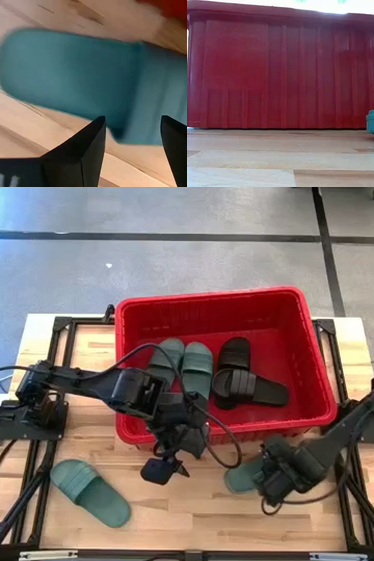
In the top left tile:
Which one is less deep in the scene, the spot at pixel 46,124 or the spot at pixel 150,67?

the spot at pixel 150,67

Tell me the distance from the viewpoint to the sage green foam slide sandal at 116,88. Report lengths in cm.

approximately 19.7 cm

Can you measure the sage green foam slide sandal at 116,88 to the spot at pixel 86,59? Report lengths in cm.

approximately 4.9 cm

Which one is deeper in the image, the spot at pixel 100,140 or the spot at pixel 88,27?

the spot at pixel 88,27

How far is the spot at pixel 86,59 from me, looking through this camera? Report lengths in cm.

approximately 19.7 cm

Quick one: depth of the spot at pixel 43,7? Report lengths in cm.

approximately 19.4 cm

